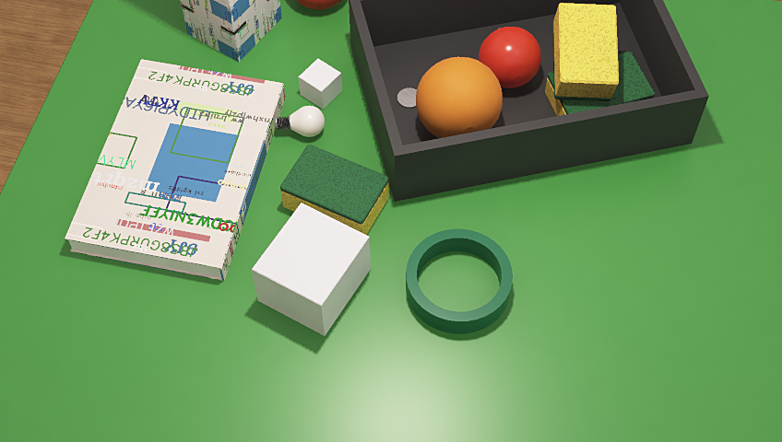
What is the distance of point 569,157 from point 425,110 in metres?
0.146

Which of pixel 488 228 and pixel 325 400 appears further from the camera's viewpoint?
pixel 488 228

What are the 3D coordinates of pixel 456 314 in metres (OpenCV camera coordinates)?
(0.057, 0.082, 1.030)

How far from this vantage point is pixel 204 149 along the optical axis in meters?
1.126

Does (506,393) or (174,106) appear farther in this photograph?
(174,106)

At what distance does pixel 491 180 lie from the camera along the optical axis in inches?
44.50

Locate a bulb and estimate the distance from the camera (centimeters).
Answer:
(303, 122), 113.9 centimeters

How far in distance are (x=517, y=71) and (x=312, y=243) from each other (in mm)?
281

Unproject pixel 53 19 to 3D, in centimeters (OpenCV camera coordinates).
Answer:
(-66.9, -40.0, 233.8)

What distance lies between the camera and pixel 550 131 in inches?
42.60

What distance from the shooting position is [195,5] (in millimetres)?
1179

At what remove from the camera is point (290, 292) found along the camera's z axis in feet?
3.309

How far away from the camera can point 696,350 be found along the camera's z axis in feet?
3.402

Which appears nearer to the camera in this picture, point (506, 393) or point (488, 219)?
point (506, 393)

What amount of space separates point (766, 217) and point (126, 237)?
597 mm

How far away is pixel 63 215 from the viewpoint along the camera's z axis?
111.4 cm

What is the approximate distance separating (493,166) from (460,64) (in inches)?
3.94

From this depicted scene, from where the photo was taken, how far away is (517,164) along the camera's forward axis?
1116mm
